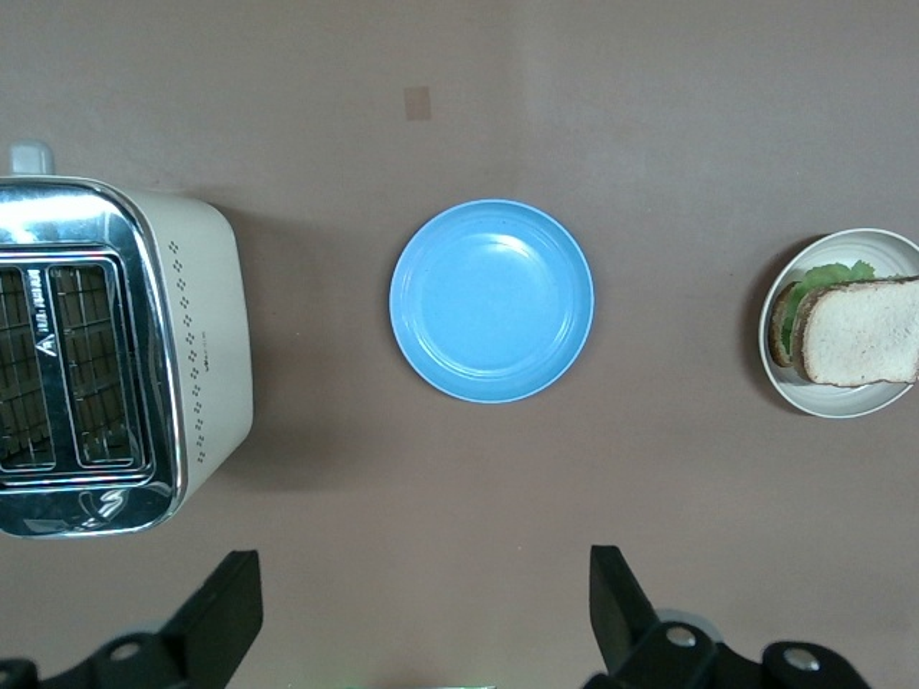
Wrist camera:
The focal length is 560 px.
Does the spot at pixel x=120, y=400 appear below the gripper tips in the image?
No.
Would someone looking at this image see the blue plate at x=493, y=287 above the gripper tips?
Yes.
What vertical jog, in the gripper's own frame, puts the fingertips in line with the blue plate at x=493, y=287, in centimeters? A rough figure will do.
Move 9 cm up.
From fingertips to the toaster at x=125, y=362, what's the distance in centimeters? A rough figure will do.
The gap is 31 cm.
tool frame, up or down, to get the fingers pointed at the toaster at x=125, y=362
Move the gripper up.
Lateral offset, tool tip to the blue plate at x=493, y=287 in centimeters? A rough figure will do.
It's 4 cm right.
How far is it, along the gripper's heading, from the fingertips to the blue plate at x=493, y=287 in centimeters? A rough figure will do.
That'd be 40 cm.
